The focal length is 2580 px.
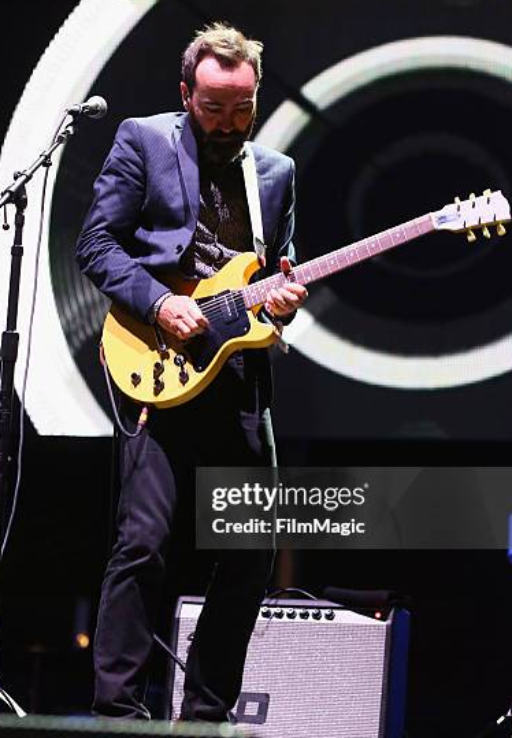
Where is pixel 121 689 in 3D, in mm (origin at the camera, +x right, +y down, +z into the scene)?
(-298, 708, 5710)

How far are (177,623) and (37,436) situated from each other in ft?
5.74

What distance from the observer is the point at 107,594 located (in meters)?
5.94

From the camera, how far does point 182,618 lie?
7.86 metres

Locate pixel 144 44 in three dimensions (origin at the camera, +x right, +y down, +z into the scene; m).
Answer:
(-0.42, -1.22, 9.71)

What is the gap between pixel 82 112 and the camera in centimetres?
717

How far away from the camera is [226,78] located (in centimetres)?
633

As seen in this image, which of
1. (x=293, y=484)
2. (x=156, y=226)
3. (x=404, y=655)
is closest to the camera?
(x=156, y=226)

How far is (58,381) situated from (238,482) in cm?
272

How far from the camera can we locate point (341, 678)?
7571 millimetres

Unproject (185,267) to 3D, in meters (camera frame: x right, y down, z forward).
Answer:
(-0.18, -0.25, 6.43)

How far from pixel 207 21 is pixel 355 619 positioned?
2.87m

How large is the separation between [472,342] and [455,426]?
34 centimetres

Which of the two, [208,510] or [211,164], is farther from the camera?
[208,510]

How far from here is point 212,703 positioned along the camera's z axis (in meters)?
6.09

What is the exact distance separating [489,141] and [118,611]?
401 centimetres

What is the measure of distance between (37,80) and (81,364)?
1.13m

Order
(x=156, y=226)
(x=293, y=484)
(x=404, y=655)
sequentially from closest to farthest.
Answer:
(x=156, y=226), (x=404, y=655), (x=293, y=484)

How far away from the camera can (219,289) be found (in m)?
6.36

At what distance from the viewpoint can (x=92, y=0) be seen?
982 cm

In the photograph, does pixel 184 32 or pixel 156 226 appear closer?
pixel 156 226

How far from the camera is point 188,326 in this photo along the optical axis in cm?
606

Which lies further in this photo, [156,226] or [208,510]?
[208,510]
